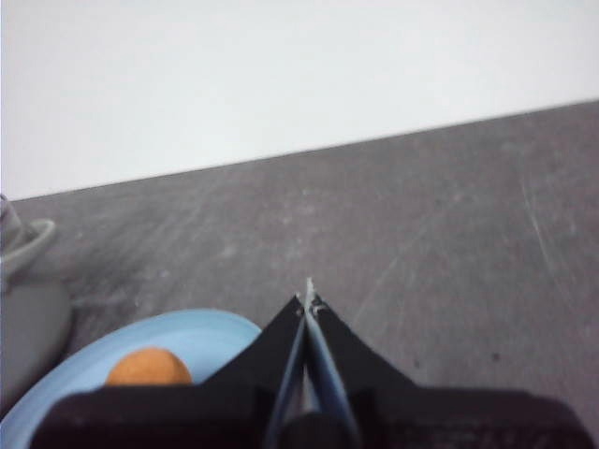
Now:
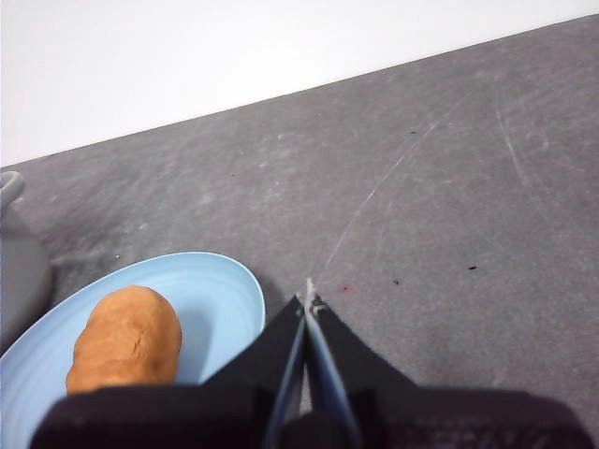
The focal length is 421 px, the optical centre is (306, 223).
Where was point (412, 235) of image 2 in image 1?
[434, 313]
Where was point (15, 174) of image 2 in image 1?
[50, 224]
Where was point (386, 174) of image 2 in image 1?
[409, 243]
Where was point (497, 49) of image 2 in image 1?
[523, 122]
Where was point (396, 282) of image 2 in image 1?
[417, 364]
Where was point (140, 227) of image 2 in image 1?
[162, 275]
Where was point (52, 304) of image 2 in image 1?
[72, 349]
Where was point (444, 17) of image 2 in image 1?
[472, 88]
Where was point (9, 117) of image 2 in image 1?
[47, 151]
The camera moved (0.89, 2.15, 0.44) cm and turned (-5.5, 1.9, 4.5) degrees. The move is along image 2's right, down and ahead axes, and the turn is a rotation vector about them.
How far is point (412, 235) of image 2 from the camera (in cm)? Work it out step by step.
In image 1: (434, 313)
Lens distortion: small
Corrected for the turn = (434, 313) rotated by (5.5, -1.9, -4.5) degrees = (422, 261)
Parallax in y = 261 − 235 = 26 px
Pixels from centre = 261 − 223 = 38 px
Depth = (focal length × move down − pixels from centre × move ahead) / parallax = (421 × 2.15 − 38 × 0.44) / 26 = (905.15 − 16.72) / 26 = 888.43 / 26 = 34.2 cm
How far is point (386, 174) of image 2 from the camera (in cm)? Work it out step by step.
In image 1: (409, 243)
Lens distortion: small
Corrected for the turn = (409, 243) rotated by (5.5, -1.9, -4.5) degrees = (394, 195)
Parallax in y = 195 − 174 = 21 px
Pixels from centre = 195 − 223 = -28 px
Depth = (focal length × move down − pixels from centre × move ahead) / parallax = (421 × 2.15 − (-28) × 0.44) / 21 = (905.15 − (-12.32)) / 21 = 917.47 / 21 = 43.7 cm
